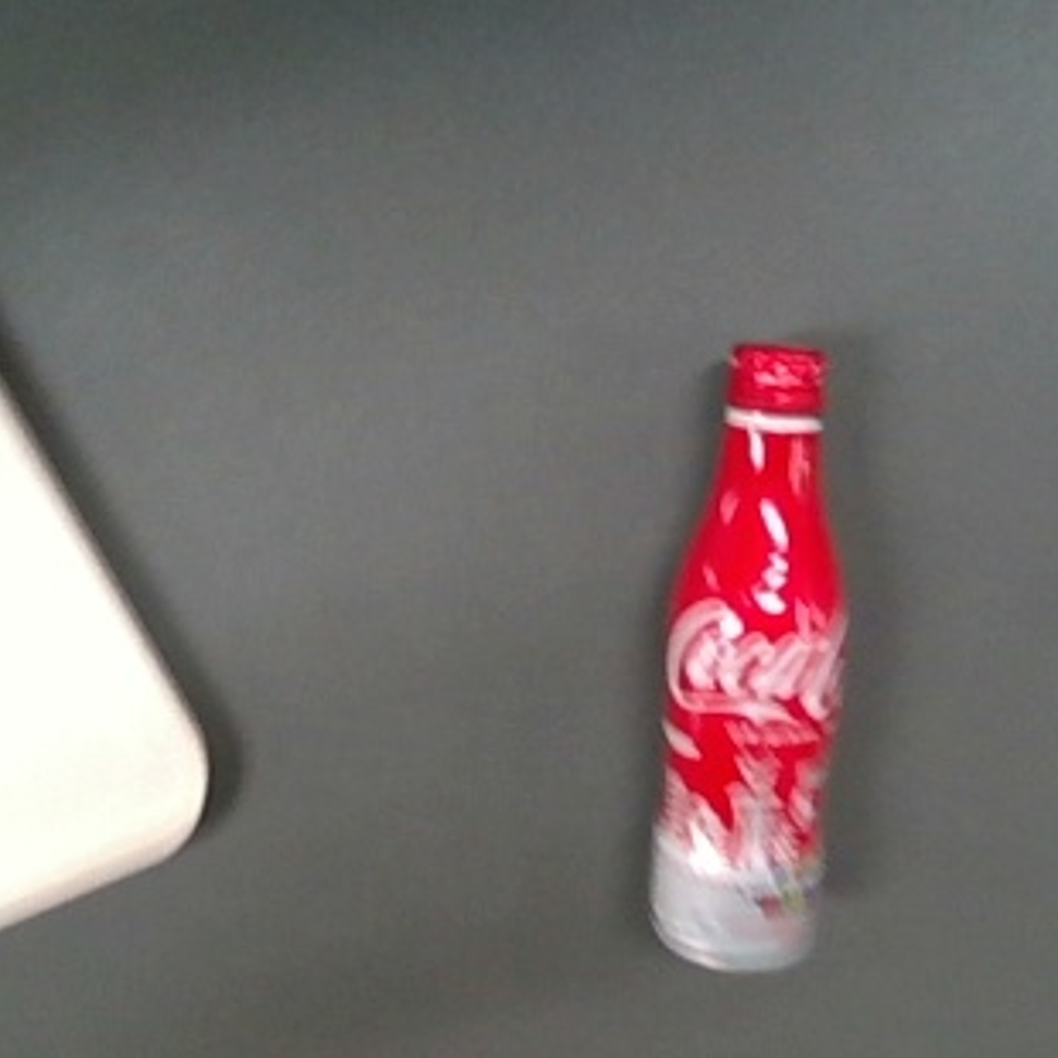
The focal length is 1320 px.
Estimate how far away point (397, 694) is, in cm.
43.0
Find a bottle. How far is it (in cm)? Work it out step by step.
Pixel: (759, 609)
Endpoints: (725, 968), (782, 346)
Size in pixels = √((782 - 725)² + (968 - 346)²) = 625 px
Real size ≈ 18.8 cm
Depth = focal length × real size / size in pixels = 1320 × 18.8 / 625 = 39.7 cm
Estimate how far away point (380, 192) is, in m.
0.38
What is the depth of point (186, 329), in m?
0.40
